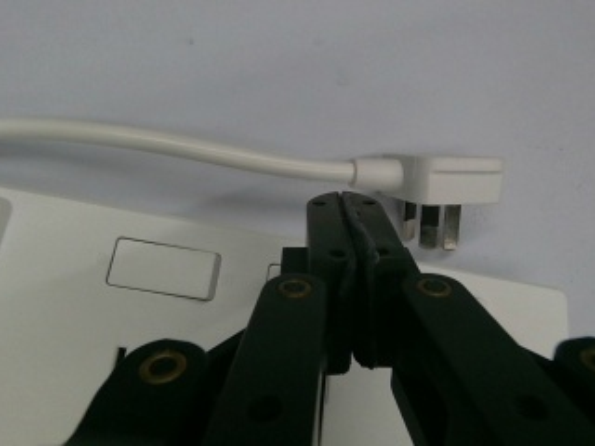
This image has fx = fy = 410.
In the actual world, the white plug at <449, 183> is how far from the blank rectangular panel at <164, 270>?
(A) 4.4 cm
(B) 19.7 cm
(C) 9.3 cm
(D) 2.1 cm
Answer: (C)
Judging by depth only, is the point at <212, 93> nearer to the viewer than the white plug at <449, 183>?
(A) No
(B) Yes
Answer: (A)
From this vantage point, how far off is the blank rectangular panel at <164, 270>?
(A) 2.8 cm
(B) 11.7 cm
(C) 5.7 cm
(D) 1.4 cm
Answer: (B)
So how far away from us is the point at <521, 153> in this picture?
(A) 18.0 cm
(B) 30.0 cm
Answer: (A)
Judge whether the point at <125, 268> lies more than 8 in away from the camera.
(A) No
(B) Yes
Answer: (A)
